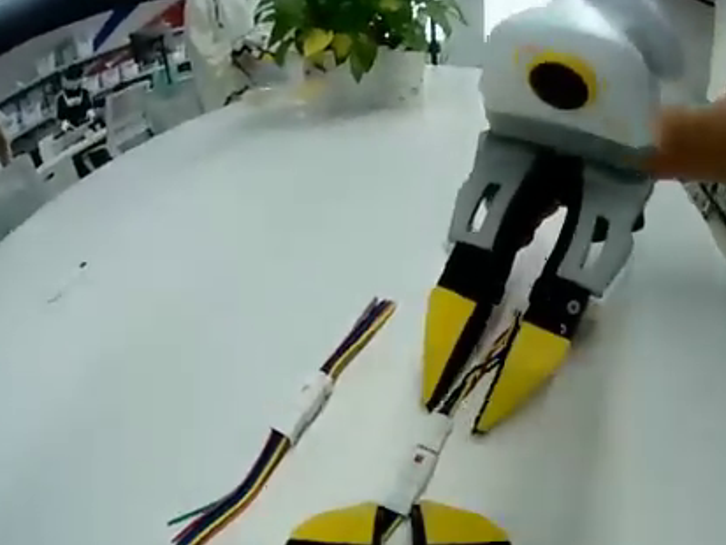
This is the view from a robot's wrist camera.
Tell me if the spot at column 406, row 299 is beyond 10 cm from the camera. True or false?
True
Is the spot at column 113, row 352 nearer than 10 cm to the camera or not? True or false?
False
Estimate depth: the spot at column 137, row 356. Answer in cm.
19.3 cm.
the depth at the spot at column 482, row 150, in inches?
6.5 in, roughly.
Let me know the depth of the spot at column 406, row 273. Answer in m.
The depth is 0.226 m.
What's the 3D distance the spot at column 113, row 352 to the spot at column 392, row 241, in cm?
roughly 20.5 cm
